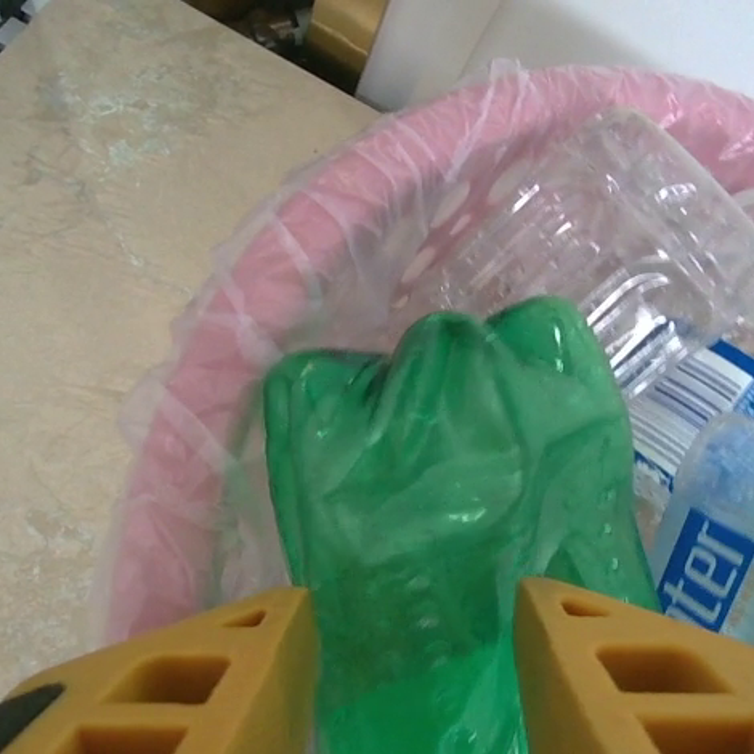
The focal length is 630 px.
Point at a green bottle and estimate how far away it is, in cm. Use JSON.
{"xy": [454, 466], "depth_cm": 8.7}
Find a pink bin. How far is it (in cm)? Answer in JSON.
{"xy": [430, 164], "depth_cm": 12.9}
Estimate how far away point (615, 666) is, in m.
0.070
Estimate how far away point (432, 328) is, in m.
0.090
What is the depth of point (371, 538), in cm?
8.7
